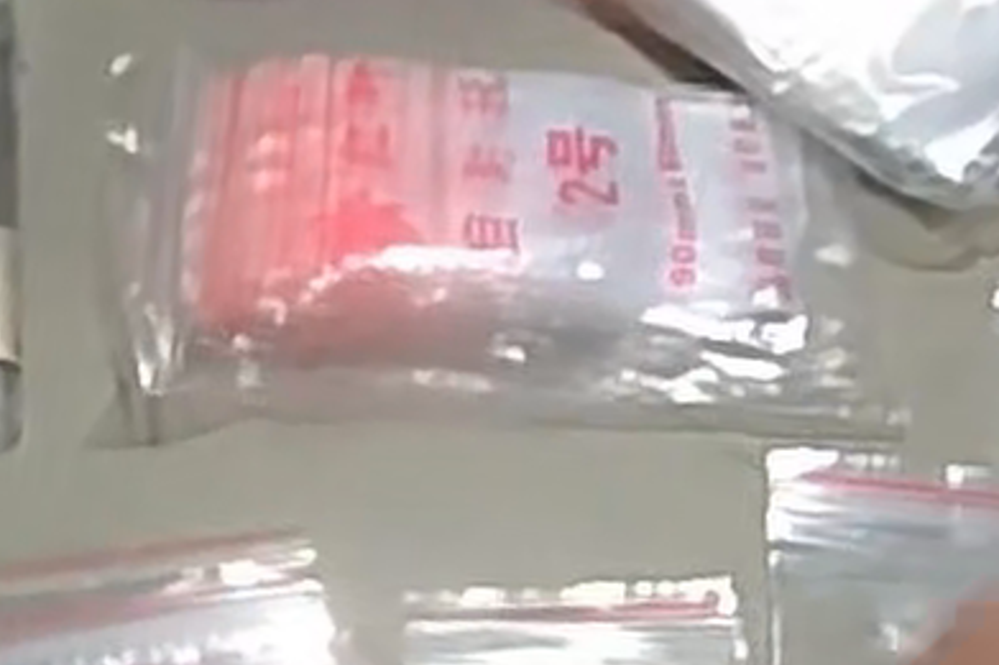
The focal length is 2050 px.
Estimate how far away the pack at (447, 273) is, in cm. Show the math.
Opposite edges: (110, 248), (857, 248)
Actual span ≈ 14.7 cm
Span in the image = 857 - 110 = 747 px
Distance from the camera = focal length × actual span / span in the image = 2050 × 14.7 / 747 = 40.3 cm
